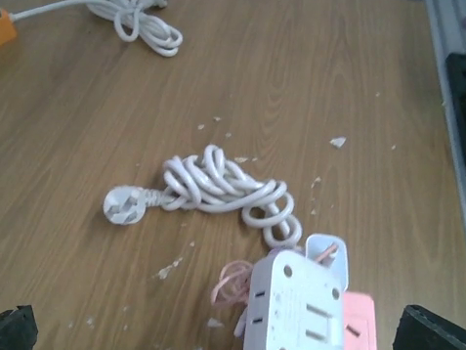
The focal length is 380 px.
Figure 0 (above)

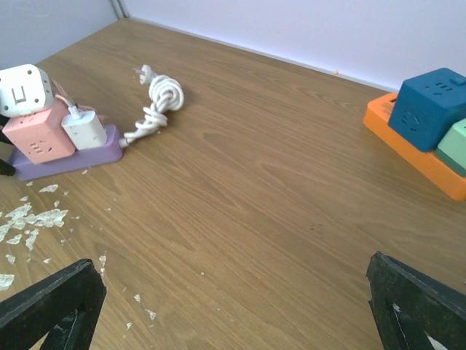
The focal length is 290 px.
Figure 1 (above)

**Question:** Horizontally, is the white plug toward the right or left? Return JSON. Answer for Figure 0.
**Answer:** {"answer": "left"}

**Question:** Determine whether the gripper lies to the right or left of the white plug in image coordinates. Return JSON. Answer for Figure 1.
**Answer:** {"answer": "right"}

